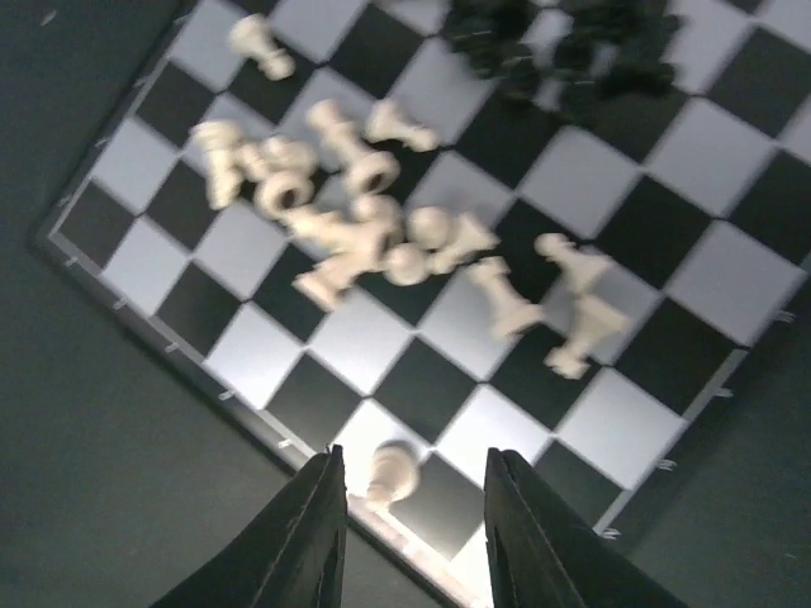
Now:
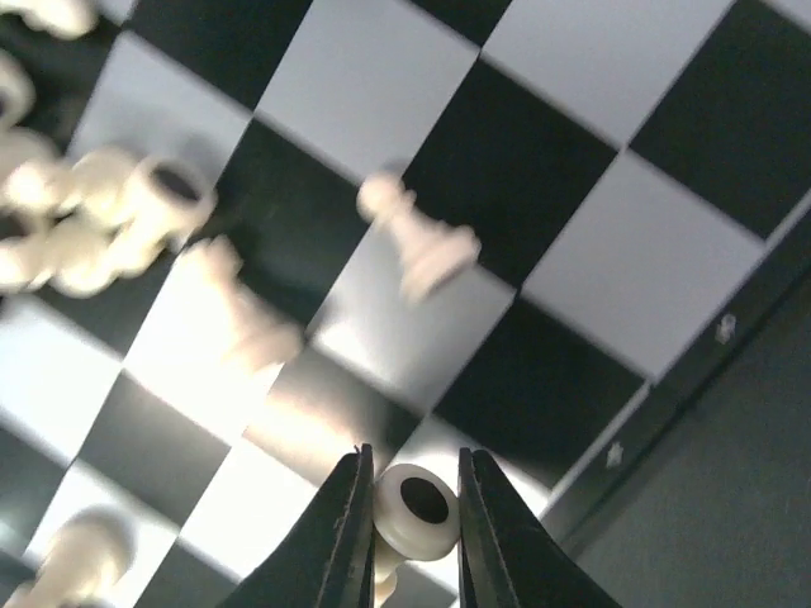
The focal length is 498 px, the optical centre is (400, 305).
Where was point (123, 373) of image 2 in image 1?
[418, 336]
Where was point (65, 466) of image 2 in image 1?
[363, 397]
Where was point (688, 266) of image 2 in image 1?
[758, 280]
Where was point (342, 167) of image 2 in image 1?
[565, 223]
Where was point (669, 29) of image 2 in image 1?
[740, 163]
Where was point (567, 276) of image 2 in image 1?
[690, 284]
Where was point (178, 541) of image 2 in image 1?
[435, 452]
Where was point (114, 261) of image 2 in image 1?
[430, 267]
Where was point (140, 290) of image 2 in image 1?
[436, 286]
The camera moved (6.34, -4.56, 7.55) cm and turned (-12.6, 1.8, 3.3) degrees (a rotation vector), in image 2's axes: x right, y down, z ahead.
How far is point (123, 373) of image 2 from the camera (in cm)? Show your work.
In image 1: (418, 336)
Lens distortion: small
Corrected for the turn = (418, 336) rotated by (12.6, -1.8, -3.3) degrees = (401, 225)
Disparity in x = 401 − 123 = 278 px
Pixels from centre = 401 − 400 = 1 px
Depth = (focal length × move right − pixels from centre × move ahead) / disparity = (498 × 6.34 − 1 × 7.55) / 278 = (3157.32 − 7.55) / 278 = 3149.77 / 278 = 11.3 cm
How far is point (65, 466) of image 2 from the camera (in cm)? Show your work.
In image 1: (363, 397)
Lens distortion: small
Corrected for the turn = (363, 397) rotated by (12.6, -1.8, -3.3) degrees = (350, 289)
Disparity in x = 350 − 65 = 285 px
Pixels from centre = 350 − 400 = -50 px
Depth = (focal length × move right − pixels from centre × move ahead) / disparity = (498 × 6.34 − (-50) × 7.55) / 285 = (3157.32 − (-377.5)) / 285 = 3534.82 / 285 = 12.4 cm
